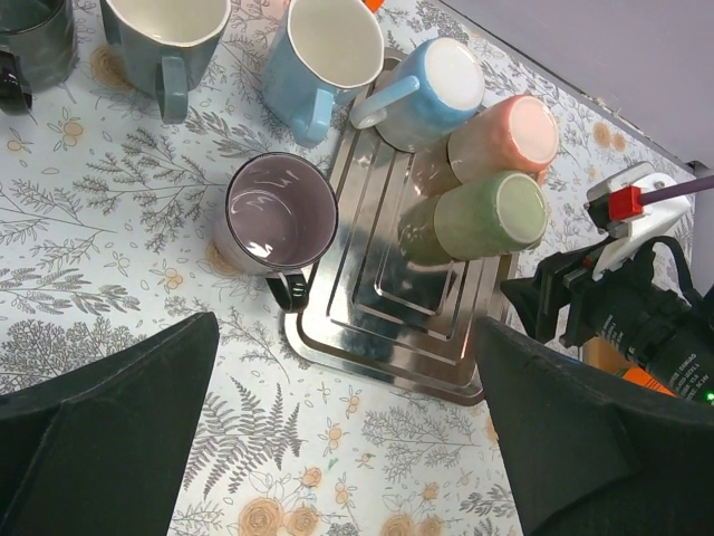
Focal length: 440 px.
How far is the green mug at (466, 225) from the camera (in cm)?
44.6
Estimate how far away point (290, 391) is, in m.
0.408
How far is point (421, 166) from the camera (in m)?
0.495
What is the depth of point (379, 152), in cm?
47.2
